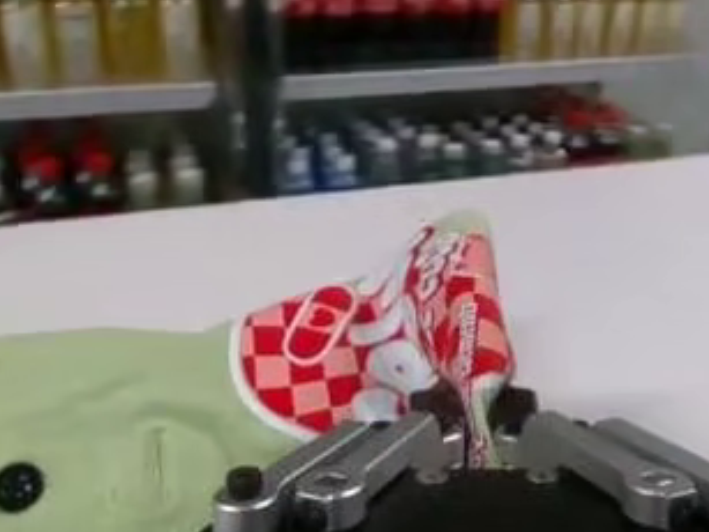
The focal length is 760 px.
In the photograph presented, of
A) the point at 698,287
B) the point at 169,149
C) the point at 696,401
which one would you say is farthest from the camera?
the point at 169,149

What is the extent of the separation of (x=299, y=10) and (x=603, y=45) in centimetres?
61.7

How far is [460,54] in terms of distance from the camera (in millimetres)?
1353

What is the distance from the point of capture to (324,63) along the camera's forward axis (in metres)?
1.266

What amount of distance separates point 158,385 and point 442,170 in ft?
3.660

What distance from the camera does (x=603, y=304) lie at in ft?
1.379

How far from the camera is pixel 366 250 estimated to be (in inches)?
18.47

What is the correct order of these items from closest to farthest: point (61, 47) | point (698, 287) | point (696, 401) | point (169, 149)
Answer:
1. point (696, 401)
2. point (698, 287)
3. point (61, 47)
4. point (169, 149)

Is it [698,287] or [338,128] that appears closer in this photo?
[698,287]

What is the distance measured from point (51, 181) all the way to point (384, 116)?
0.632 m

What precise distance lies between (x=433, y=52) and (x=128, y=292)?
3.364 ft

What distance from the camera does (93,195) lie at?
121.5cm

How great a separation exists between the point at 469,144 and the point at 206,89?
1.732ft

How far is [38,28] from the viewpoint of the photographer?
110.3cm

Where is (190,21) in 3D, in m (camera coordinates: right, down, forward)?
(-0.248, -0.372, 1.166)

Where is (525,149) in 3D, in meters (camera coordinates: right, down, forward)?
(0.329, -0.224, 1.432)

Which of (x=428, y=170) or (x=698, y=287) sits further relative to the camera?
(x=428, y=170)

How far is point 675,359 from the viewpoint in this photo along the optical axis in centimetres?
37.2

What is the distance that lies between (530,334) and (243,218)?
0.685 ft

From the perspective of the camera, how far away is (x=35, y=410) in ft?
1.042

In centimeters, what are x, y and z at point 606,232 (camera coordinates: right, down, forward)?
(17.2, -2.3, 50.6)

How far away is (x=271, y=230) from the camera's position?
49.3 cm
